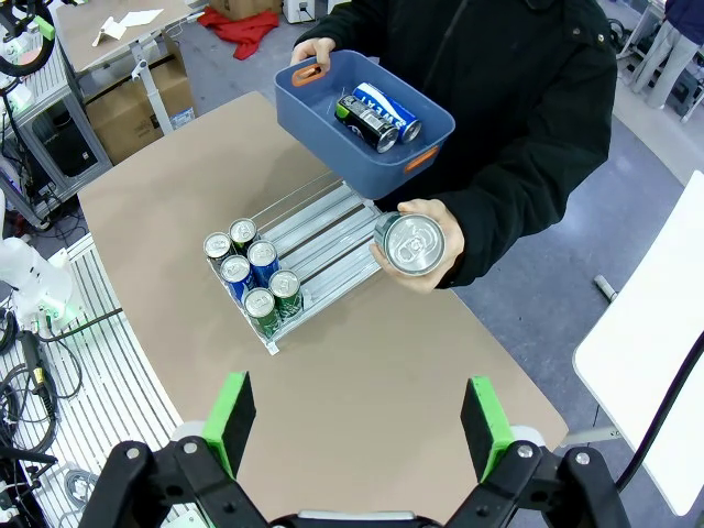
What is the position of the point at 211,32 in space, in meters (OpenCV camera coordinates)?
(-1.101, -1.924, 2.609)

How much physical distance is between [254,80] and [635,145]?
285.9 cm

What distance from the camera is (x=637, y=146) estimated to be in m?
2.402

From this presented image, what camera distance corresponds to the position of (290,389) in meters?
0.718

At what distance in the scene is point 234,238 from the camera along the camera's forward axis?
703 millimetres

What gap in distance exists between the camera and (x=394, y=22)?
675mm

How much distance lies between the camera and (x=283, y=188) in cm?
90.7

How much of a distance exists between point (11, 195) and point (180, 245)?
5.065 ft

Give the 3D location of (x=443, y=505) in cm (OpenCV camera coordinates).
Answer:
(17.4, 43.0, 63.4)

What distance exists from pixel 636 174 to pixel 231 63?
2988 mm

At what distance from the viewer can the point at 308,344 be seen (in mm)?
756

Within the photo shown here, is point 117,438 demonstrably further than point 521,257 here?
No

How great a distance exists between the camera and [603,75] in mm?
498

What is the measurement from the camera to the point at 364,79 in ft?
2.291

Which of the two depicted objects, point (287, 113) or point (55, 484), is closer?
point (287, 113)

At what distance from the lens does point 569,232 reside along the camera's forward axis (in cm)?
199.9

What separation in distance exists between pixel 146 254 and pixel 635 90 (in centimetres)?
402.0

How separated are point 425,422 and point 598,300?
5.425 ft

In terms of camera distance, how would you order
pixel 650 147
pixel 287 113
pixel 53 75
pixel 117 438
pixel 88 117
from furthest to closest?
pixel 650 147, pixel 88 117, pixel 53 75, pixel 117 438, pixel 287 113

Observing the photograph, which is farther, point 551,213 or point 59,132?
point 59,132

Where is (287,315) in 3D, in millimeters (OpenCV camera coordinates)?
(-114, 76, 719)

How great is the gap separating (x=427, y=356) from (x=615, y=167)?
8.040 ft

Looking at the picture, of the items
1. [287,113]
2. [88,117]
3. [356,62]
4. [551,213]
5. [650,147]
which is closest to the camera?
[551,213]
